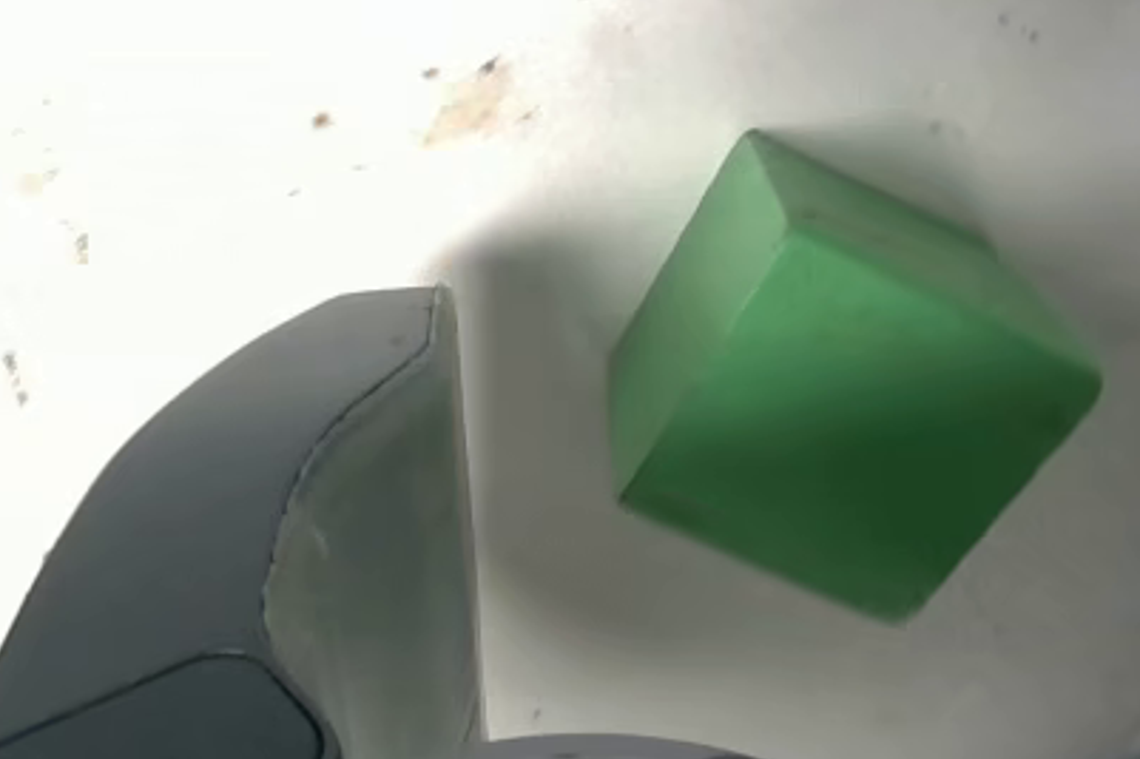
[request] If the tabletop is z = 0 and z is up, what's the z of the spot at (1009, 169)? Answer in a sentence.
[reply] Measured up from the tabletop, the spot at (1009, 169) is at 0.0 centimetres.
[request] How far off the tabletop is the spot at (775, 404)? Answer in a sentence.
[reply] Relative to the tabletop, the height of the spot at (775, 404) is 4.1 centimetres.
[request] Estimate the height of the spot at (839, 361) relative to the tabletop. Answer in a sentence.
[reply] The spot at (839, 361) is 4.1 centimetres above the tabletop.
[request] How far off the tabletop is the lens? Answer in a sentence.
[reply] The lens's height over the tabletop is 15.2 centimetres.
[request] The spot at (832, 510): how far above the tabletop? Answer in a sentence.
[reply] Relative to the tabletop, the height of the spot at (832, 510) is 4.1 centimetres.
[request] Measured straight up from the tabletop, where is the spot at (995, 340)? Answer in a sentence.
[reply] Measured up from the tabletop, the spot at (995, 340) is at 4.0 centimetres.
